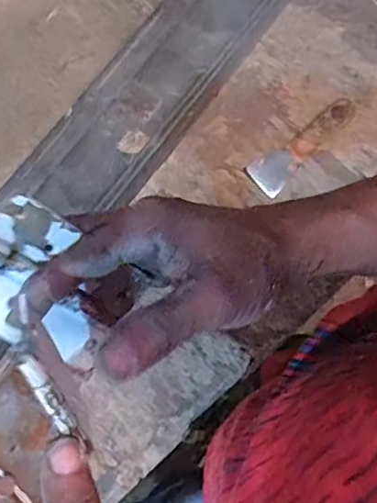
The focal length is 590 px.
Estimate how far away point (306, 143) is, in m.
0.663
